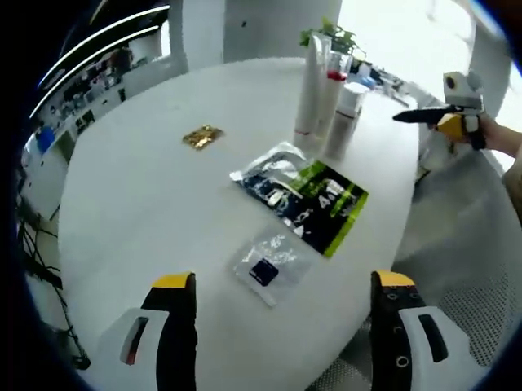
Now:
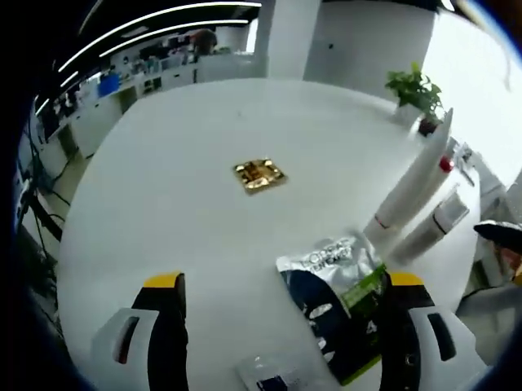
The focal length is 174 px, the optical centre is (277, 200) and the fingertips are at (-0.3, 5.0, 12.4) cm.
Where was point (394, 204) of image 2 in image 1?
[303, 113]
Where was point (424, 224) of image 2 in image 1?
[334, 121]
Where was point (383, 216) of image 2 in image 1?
[299, 126]
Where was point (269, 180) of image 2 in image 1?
[211, 137]
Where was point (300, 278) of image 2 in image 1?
[252, 181]
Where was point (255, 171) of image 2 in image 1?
[199, 135]
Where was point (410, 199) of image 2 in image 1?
[313, 105]
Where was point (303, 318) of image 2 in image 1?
[266, 209]
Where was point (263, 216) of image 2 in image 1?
[213, 158]
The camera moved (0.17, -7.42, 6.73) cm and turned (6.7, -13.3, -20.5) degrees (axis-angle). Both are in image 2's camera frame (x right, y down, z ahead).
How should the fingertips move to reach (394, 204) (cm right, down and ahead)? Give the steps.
Match in image 1: (303, 113)
Lens distortion: too large to triangulate
Depth: about 15.1 cm
Right of the camera: about 12.2 cm
Down from the camera: about 0.3 cm
From the fingertips = (right, down, depth) - fingertips = (12.2, 0.3, 15.1) - (-0.3, 5.0, 12.4) = (12.5, -4.7, 2.7) cm
Is that point where the fingertips would close? no
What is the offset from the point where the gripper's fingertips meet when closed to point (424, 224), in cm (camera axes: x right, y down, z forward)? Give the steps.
Match in image 1: (334, 121)
Lens distortion: too large to triangulate
Depth: about 13.6 cm
Right of the camera: about 16.0 cm
Down from the camera: about 2.6 cm
From the fingertips = (right, down, depth) - fingertips = (16.0, 2.6, 13.6) - (-0.3, 5.0, 12.4) = (16.3, -2.4, 1.2) cm
Is that point where the fingertips would close? no
